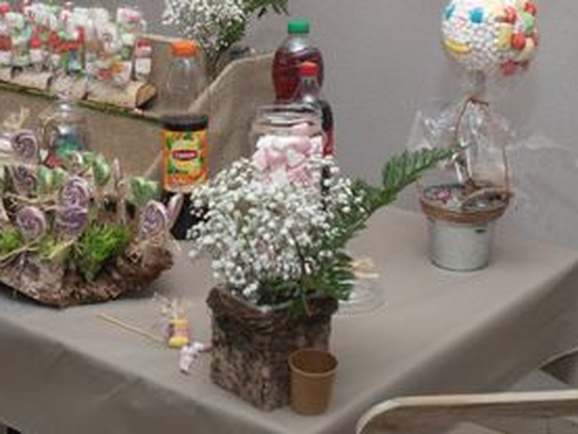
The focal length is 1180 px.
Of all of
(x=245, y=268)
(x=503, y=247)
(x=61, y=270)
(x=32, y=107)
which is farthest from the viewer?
(x=32, y=107)

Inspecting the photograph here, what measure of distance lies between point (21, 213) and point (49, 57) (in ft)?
3.15

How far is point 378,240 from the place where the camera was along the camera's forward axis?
7.39 feet

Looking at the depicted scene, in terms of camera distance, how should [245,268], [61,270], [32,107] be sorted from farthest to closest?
[32,107] > [61,270] > [245,268]

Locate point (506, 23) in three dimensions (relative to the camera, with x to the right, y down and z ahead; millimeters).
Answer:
(386, -345, 2125)

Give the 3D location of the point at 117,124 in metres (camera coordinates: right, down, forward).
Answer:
(-0.37, -0.20, 2.56)

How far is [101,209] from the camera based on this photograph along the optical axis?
1.99 meters

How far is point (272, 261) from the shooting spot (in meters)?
1.55

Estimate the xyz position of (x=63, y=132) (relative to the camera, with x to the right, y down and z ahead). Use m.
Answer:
(-0.47, -0.17, 2.41)

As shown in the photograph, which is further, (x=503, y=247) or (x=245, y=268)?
(x=503, y=247)

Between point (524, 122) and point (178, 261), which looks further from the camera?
point (524, 122)

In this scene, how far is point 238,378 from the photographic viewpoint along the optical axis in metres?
1.62

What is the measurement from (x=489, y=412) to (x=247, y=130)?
4.62ft

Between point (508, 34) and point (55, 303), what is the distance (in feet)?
3.05

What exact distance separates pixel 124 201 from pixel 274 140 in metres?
0.39

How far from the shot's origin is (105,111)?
257 cm

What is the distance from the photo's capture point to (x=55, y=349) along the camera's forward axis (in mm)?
1779

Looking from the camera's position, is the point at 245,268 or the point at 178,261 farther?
the point at 178,261

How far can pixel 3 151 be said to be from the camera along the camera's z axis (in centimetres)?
236

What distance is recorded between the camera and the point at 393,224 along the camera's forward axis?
234 cm

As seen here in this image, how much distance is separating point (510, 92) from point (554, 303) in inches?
34.7

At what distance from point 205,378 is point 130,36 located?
1.18m

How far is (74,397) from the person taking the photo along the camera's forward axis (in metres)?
1.77
